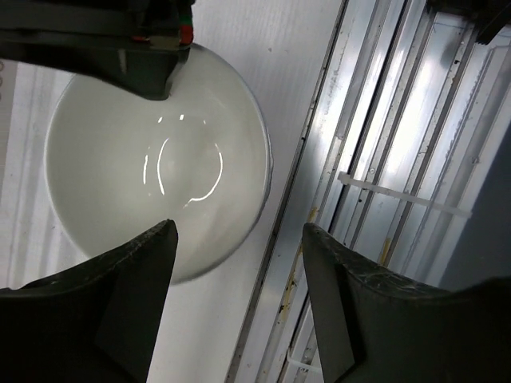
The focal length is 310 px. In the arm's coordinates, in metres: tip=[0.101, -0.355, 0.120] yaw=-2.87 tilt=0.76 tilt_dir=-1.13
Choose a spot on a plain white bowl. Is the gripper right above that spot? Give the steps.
Plain white bowl: pixel (160, 159)
Spot straight below the gripper: (242, 224)
Offset right in the picture ≈ -0.060 m
Offset up in the picture ≈ 0.032 m
Picture right, in the arm's axes = (cos(yaw), sin(yaw)) = (cos(-2.87), sin(-2.87)) = (-0.963, -0.268)
Picture up, in the arm's axes = (-sin(yaw), cos(yaw)) = (0.268, -0.963)
Move = offset right × picture right + offset up × picture up = -0.060 × (-0.963, -0.268) + 0.032 × (0.268, -0.963) = (0.066, -0.015) m
New position = tip + move = (0.101, -0.355) + (0.066, -0.015) = (0.167, -0.370) m
Distance to move = √(0.066² + (-0.015)²) = 0.068 m
Lined up (within 0.02 m)? 0.068 ≥ 0.02, so no
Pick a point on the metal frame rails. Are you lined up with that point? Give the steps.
Metal frame rails: pixel (399, 159)
Spot straight below the gripper: (242, 224)
Offset right in the picture ≈ 0.100 m
Offset up in the picture ≈ 0.030 m
Picture right, in the arm's axes = (cos(yaw), sin(yaw)) = (cos(-2.87), sin(-2.87)) = (-0.963, -0.268)
Picture up, in the arm's axes = (-sin(yaw), cos(yaw)) = (0.268, -0.963)
Move = offset right × picture right + offset up × picture up = 0.100 × (-0.963, -0.268) + 0.030 × (0.268, -0.963) = (-0.088, -0.056) m
New position = tip + move = (0.101, -0.355) + (-0.088, -0.056) = (0.013, -0.411) m
Distance to move = √((-0.088)² + (-0.056)²) = 0.104 m
Lined up (within 0.02 m)? 0.104 ≥ 0.02, so no
